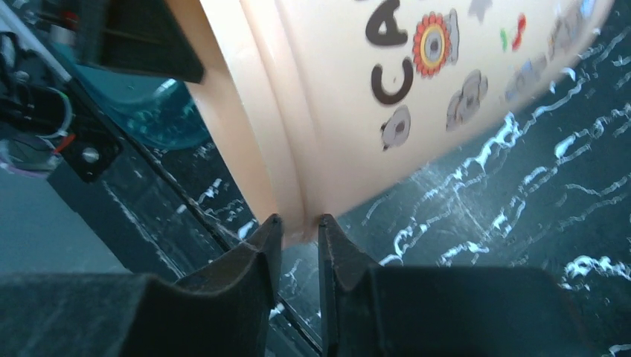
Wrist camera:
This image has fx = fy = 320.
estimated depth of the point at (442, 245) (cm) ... 35.5
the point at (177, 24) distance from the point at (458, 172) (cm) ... 30.0
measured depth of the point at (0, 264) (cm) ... 44.7
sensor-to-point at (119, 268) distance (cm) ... 41.8
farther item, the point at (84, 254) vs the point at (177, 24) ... point at (84, 254)
